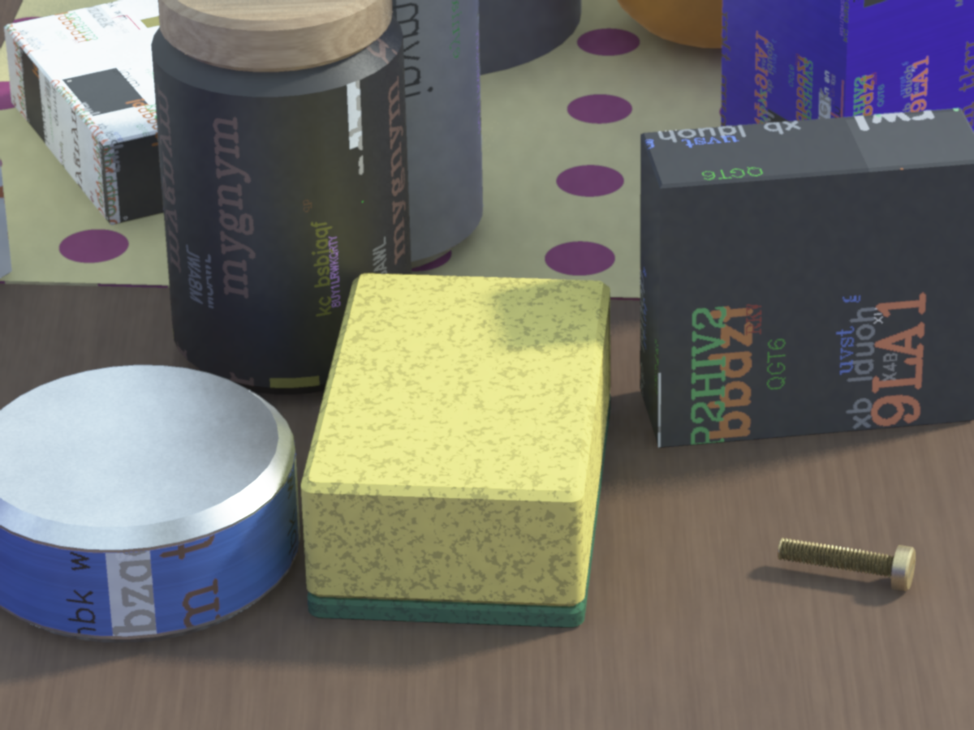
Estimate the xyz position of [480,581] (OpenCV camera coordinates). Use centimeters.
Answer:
(-0.2, 5.4, 88.7)

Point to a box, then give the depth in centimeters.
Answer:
[807, 276], 94.1 centimeters

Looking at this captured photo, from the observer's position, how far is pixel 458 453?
0.888 m

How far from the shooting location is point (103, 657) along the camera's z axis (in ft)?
2.908

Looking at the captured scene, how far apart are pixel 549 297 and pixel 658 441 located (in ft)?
0.163

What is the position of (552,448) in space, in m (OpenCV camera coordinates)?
(0.016, 0.021, 0.890)

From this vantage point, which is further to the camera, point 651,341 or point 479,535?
point 651,341

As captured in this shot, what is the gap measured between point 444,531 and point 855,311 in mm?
140

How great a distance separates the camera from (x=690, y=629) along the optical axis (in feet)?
2.925

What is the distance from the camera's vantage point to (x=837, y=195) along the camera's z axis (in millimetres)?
930

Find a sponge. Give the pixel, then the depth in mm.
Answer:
(460, 452), 889 mm

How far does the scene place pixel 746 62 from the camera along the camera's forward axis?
1.040 meters

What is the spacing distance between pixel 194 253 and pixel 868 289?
0.184 m

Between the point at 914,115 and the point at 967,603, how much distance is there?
139 mm

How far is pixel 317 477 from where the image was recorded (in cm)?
88.0

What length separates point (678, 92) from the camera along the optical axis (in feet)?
3.754

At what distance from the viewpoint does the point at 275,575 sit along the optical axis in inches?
35.54

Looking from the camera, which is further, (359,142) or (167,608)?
(359,142)
